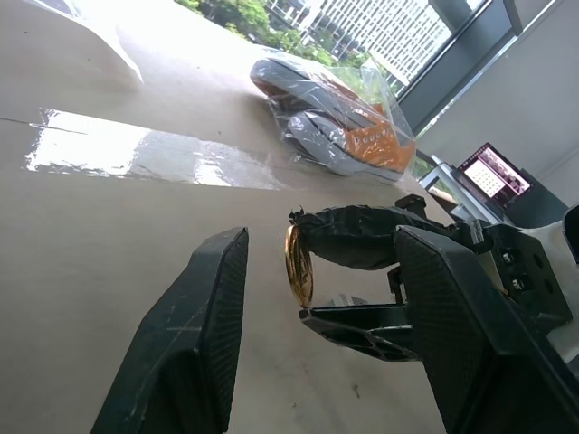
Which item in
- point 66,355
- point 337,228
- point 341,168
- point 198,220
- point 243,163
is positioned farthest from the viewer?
point 341,168

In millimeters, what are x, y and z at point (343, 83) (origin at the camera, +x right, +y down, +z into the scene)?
(79, -197, 519)

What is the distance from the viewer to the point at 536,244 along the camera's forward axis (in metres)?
0.18

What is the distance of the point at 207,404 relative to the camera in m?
0.06

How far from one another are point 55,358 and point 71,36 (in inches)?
10.32

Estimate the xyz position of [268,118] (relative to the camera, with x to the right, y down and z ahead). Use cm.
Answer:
(-2.6, -12.2, 43.9)

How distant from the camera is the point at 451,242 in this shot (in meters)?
0.08

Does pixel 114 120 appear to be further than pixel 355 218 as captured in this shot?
Yes

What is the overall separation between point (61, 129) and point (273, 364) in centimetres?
16.8

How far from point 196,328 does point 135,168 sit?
17.2 centimetres

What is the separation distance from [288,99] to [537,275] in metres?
0.34

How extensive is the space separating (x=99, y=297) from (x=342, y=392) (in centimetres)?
12.8

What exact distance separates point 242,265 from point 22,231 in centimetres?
10.0

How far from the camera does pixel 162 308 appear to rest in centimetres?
6.6

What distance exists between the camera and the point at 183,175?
236 millimetres

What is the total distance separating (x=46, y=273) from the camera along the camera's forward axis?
0.425 ft

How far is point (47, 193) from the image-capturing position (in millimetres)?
156

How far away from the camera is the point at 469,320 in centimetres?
6.2

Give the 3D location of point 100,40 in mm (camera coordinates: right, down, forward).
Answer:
(-158, -150, 297)

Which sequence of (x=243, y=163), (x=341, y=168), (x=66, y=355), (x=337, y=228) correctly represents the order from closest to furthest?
(x=66, y=355) < (x=337, y=228) < (x=243, y=163) < (x=341, y=168)

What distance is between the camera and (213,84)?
41.3 cm

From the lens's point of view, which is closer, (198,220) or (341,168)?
(198,220)
